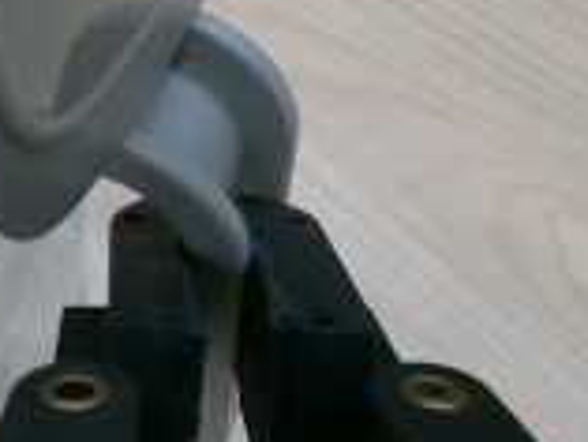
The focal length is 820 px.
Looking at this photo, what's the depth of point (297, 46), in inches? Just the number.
8.8
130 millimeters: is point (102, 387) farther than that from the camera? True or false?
False
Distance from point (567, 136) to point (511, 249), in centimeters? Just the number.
4.1
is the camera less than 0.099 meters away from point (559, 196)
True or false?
False
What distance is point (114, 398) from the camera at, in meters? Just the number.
0.067
